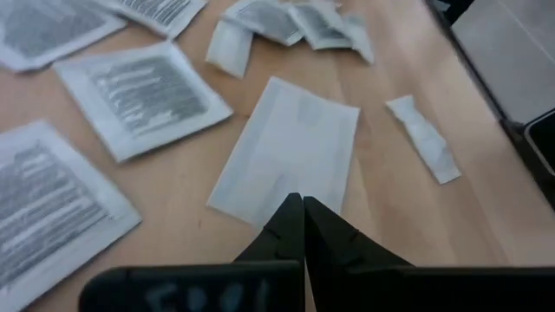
1. How far off is the spot at pixel <102, 270> from whoever took this picture, in centimetres? Leave out the unit.
8.5
2. Tell me how far into the scene the spot at pixel <41, 294> sits, measured from the camera. Measure in centimetres. Leave out the unit.
7.8
3. How much distance separates the camera from the spot at pixel <107, 114>, in centimetres? Leave out the unit.
11.2
4. Distance of the spot at pixel <444, 237> from the lens, in centimetres? Leave out the unit.
13.6
5. Estimate how far from the lens the spot at pixel <51, 172> is. Measure in centimetres. Leave out the unit.
9.5
6. What depth does the camera see the spot at pixel <470, 175> at, in centimetres? Leave out the unit.
16.9
